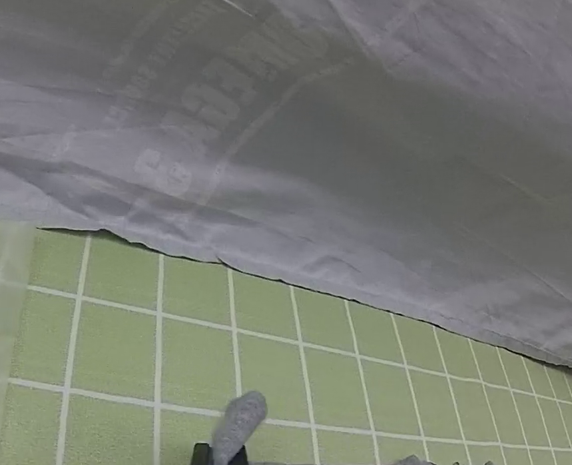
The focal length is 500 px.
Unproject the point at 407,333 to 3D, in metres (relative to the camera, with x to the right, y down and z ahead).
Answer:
(0.080, 0.063, 0.314)

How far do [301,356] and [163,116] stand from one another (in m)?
0.142

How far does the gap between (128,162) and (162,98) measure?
3.8 centimetres

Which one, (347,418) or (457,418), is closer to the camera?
(347,418)

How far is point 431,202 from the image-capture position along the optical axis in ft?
0.944

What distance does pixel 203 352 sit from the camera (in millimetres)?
223

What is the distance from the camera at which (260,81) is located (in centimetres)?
22.8

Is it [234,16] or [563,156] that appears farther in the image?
[563,156]

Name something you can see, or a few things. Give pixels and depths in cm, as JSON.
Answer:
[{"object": "white quilt", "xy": [289, 120], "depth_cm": 24.6}]

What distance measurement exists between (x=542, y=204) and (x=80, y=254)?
269mm

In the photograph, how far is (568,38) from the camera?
0.208 m

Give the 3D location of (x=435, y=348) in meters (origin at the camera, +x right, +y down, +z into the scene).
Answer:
(0.102, 0.074, 0.320)

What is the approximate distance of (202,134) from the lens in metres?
0.250

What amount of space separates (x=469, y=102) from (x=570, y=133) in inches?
2.67

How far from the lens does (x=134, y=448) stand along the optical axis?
17.3 cm

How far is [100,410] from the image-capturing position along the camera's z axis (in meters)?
0.177

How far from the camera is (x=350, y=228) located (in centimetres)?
29.8
